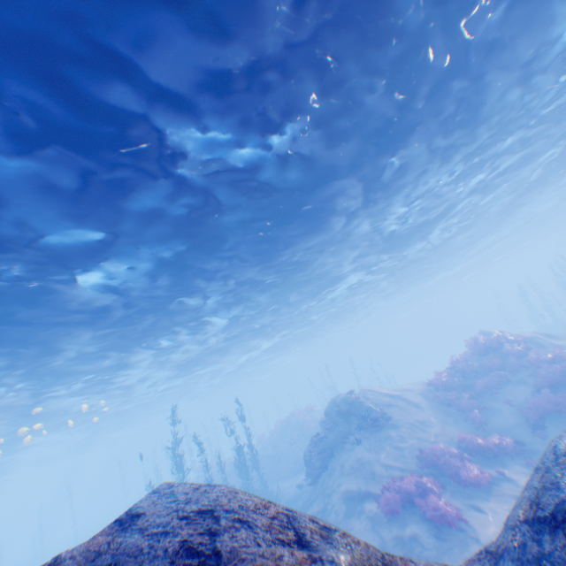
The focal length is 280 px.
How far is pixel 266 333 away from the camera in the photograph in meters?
30.7

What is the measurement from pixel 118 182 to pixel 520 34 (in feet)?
43.0

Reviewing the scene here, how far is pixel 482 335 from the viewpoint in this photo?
19.1 metres

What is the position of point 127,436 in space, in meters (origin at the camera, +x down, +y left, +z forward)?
(35.21, 35.61, 64.94)

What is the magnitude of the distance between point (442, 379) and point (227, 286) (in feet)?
47.4

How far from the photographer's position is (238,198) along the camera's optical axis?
1035cm

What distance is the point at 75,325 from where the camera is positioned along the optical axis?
13617 millimetres

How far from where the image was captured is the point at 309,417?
29.3 meters

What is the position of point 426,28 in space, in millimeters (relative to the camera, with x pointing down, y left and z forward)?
(-6752, -3817, 7516)

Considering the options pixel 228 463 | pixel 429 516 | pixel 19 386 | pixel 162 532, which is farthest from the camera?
pixel 228 463

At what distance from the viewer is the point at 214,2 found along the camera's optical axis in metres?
5.37

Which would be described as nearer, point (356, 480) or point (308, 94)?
point (308, 94)

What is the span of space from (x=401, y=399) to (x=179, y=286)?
14610 mm

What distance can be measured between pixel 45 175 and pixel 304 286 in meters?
17.1

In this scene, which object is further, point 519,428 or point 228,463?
point 228,463

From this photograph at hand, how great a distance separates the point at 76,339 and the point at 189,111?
13608 mm

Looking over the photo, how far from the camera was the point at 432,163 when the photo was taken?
1353 cm

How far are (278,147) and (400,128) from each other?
4.96 metres

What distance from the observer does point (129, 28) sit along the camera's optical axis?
17.1 feet

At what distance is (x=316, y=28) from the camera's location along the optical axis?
6.46 meters

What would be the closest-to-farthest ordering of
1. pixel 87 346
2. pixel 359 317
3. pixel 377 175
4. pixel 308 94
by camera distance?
pixel 308 94 < pixel 377 175 < pixel 87 346 < pixel 359 317

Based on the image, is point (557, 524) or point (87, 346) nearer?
point (557, 524)

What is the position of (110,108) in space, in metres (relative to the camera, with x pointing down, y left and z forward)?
(-3.84, 3.80, 6.22)
